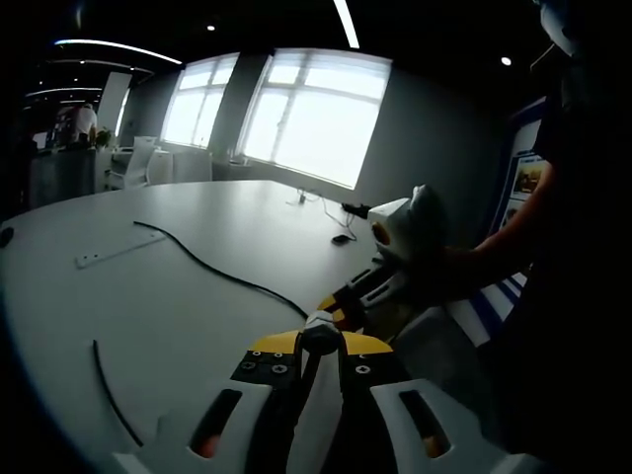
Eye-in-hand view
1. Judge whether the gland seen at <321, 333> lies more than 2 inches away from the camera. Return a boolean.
true
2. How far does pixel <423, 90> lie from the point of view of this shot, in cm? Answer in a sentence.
The z-distance from the camera to pixel <423, 90> is 177.2 centimetres.
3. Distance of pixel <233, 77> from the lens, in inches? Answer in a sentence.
Along the camera's viewing axis, pixel <233, 77> is 99.1 inches out.
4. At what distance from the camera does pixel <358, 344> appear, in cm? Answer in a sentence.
From the lens, pixel <358, 344> is about 9.5 centimetres away.
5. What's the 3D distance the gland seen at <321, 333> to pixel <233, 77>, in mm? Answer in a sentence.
Measured in 3D, the distance from the gland seen at <321, 333> to pixel <233, 77> is 3961 millimetres.
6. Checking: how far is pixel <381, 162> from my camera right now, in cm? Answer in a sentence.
From the viewpoint of this photo, pixel <381, 162> is 216.3 centimetres away.
